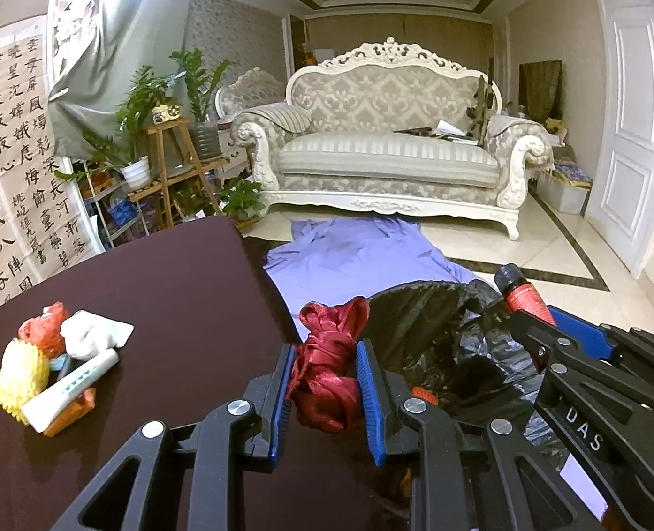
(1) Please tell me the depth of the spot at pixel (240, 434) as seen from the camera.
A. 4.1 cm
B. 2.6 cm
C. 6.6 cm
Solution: C
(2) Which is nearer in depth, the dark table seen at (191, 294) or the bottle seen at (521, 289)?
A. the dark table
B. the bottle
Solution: B
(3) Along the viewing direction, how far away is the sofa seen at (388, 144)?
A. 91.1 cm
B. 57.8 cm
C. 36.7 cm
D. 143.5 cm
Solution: D
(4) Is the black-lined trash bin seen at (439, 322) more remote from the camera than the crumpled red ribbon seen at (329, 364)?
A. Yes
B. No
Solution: A
